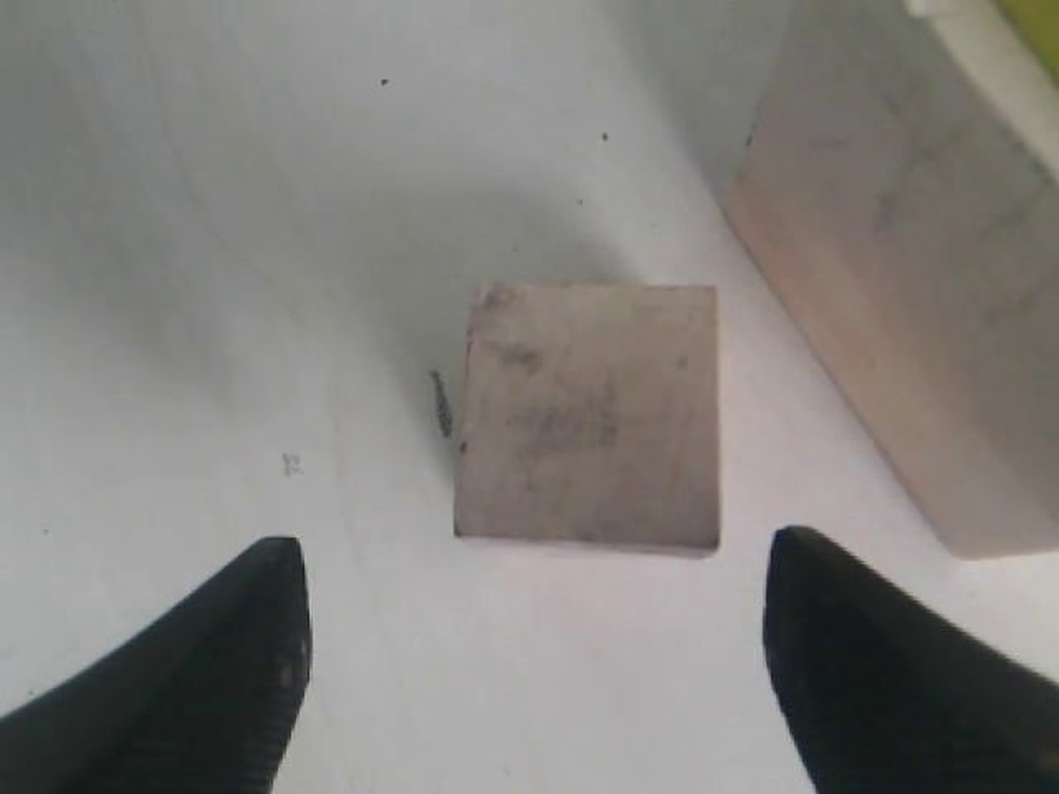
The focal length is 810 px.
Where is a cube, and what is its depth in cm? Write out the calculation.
Location: (593, 414)
Edges: (586, 544), (593, 286)
Span in the image = √((593 − 586)² + (544 − 286)²) = 258 px
Real span ≈ 3.9 cm
Depth = focal length × real span ÷ span in the image = 810 × 3.9 ÷ 258 = 12.2 cm
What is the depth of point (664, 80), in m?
0.181
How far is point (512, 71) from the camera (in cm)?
18.5
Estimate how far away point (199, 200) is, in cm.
18.2
